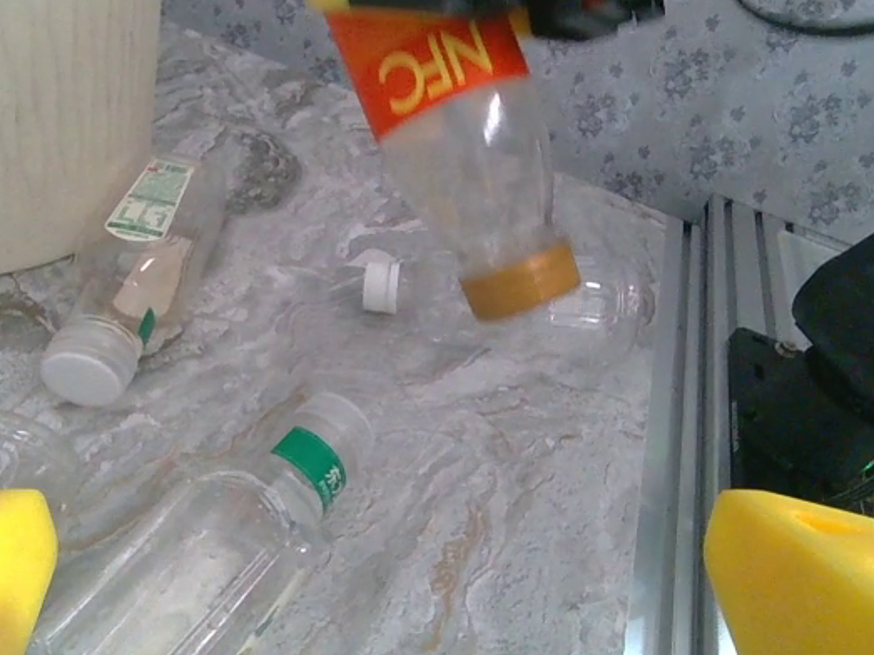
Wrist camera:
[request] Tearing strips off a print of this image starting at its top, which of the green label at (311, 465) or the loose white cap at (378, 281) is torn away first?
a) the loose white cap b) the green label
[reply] a) the loose white cap
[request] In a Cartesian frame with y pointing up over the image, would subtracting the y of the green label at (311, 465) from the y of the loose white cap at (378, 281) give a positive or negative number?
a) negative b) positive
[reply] b) positive
